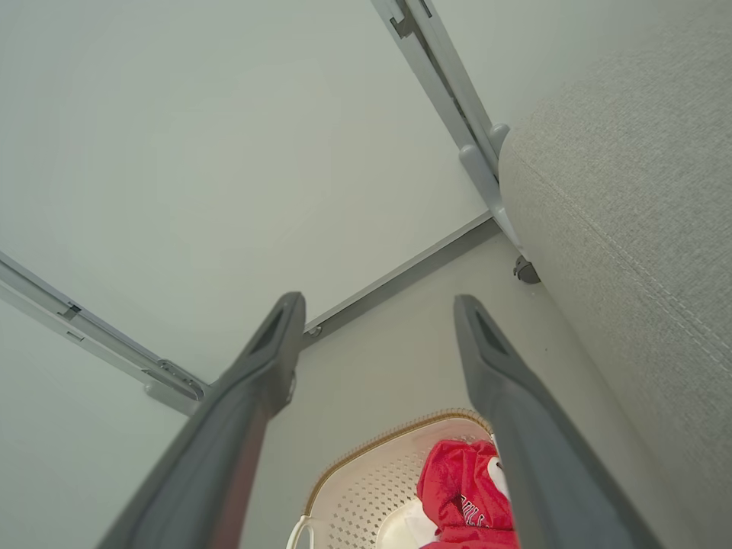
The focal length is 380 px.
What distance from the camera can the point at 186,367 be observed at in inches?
42.19

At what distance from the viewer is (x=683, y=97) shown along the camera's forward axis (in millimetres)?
281

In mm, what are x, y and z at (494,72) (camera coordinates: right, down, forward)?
(234, -367, 676)

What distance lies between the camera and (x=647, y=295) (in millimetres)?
238

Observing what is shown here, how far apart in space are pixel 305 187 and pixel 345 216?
0.107 m

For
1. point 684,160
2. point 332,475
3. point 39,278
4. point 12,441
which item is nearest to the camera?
point 684,160

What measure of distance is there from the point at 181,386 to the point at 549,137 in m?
1.060

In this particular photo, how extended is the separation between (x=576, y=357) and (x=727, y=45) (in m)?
0.427

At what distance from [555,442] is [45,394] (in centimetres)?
99.1

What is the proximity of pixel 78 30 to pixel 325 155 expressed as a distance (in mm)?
464

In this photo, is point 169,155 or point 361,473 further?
point 169,155

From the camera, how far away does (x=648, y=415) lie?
0.263 meters

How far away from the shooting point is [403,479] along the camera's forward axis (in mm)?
538

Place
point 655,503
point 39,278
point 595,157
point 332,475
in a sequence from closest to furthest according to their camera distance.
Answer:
point 595,157
point 655,503
point 332,475
point 39,278

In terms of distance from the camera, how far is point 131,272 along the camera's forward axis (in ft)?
2.893

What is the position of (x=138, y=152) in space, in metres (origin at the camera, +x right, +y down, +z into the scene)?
(-0.449, -0.240, 0.727)

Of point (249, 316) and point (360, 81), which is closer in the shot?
point (360, 81)

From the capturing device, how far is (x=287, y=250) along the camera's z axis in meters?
0.870

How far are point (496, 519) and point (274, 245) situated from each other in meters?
0.670

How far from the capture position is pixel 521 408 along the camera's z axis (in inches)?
2.84

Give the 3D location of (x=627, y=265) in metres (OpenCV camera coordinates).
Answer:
(0.181, -0.006, 0.257)

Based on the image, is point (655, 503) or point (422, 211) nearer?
point (655, 503)

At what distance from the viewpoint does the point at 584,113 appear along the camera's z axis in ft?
1.191
